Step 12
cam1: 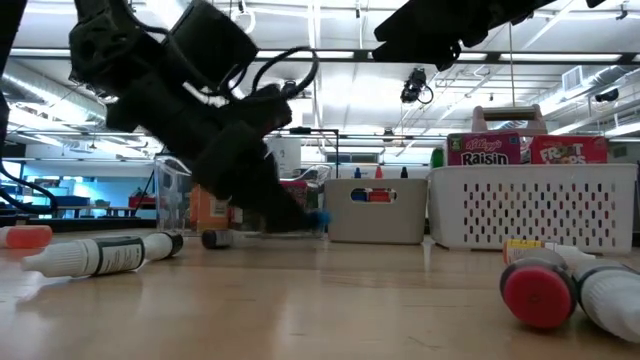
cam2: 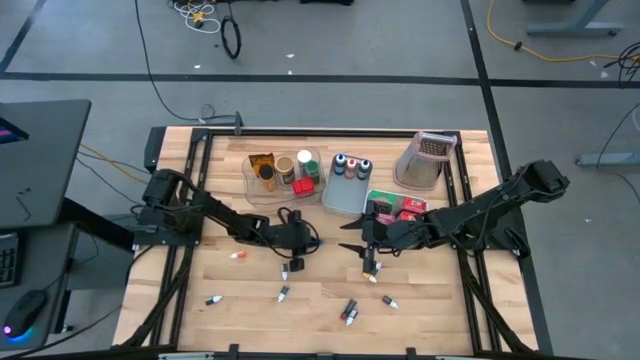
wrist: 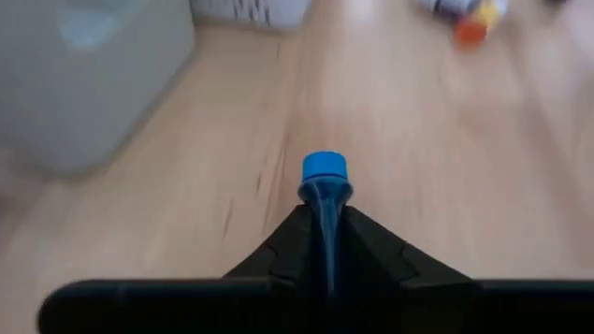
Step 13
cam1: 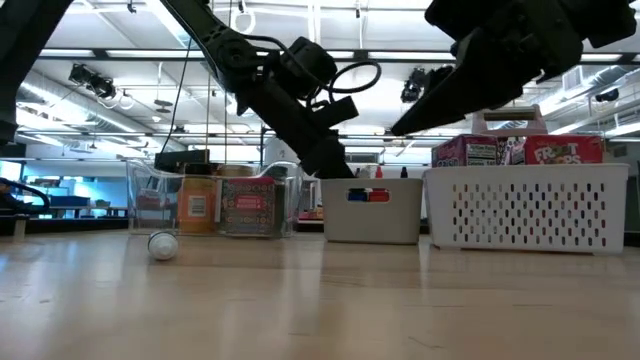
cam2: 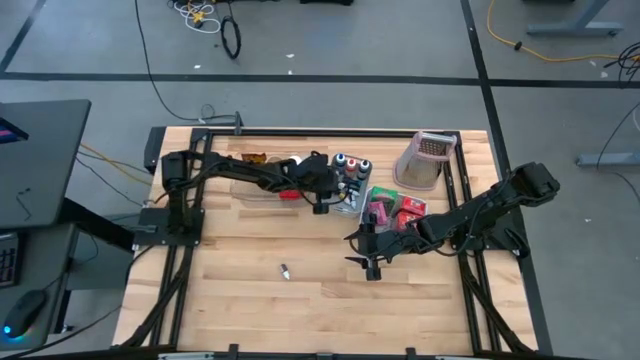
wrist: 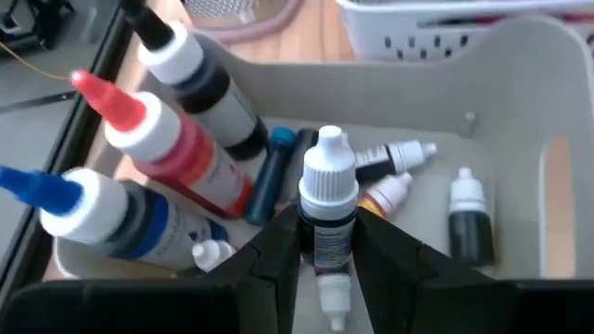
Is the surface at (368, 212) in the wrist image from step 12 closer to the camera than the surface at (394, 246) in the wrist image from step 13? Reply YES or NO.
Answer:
NO
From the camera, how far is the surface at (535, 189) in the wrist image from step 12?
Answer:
approx. 145 millimeters
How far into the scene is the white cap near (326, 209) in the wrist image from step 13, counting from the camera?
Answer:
approx. 87 millimeters
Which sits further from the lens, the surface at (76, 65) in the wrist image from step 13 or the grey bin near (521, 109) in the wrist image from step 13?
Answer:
the surface at (76, 65) in the wrist image from step 13
